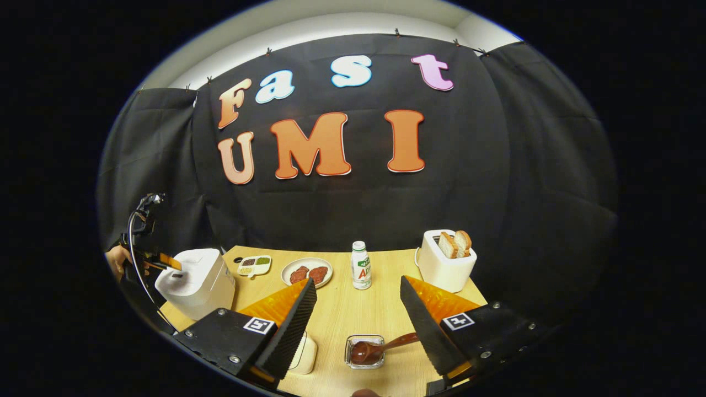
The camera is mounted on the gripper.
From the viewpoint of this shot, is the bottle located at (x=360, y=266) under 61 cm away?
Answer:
Yep
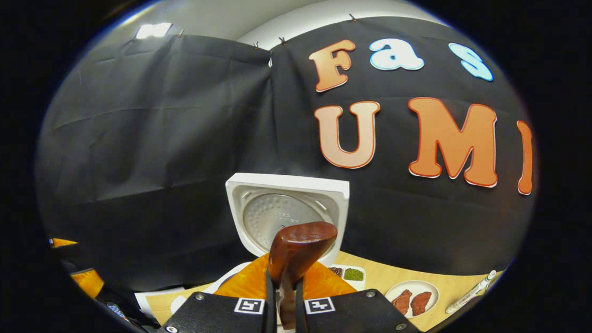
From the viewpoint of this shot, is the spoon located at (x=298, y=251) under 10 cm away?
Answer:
Yep
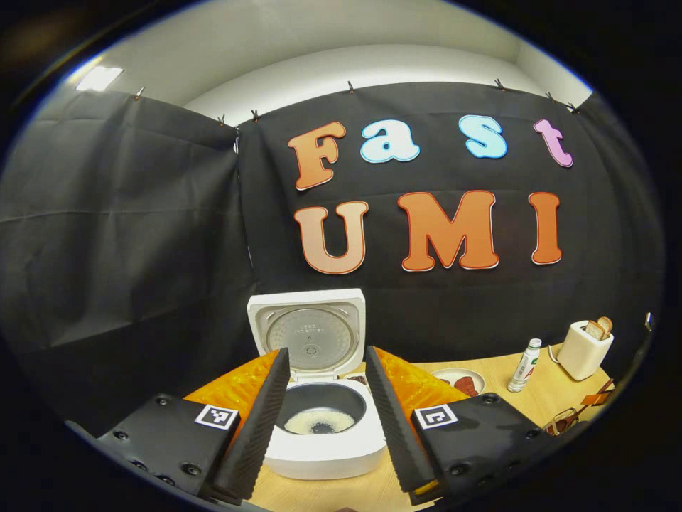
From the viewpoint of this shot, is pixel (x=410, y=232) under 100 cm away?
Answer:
Yep
